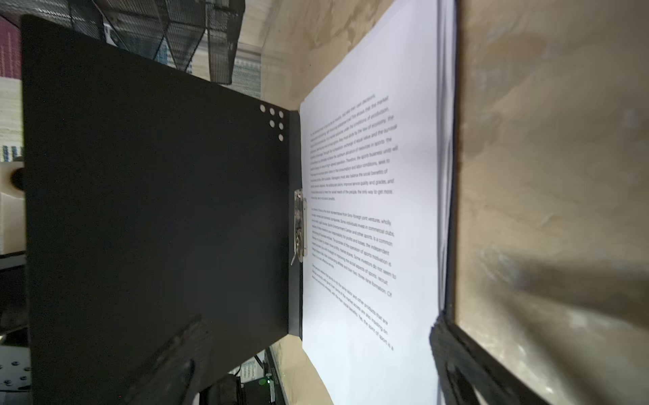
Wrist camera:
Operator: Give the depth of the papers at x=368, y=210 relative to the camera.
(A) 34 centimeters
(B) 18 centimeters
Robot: (B)
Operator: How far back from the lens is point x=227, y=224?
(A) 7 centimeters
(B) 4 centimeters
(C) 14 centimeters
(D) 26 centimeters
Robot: (D)
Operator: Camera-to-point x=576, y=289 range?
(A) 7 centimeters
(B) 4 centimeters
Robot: (A)
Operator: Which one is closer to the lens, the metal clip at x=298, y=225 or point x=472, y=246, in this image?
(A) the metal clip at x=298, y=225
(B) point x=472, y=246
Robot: (B)
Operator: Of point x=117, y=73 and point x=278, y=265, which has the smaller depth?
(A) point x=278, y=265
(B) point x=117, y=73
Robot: (B)
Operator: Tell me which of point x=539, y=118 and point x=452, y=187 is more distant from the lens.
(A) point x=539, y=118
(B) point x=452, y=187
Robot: (B)
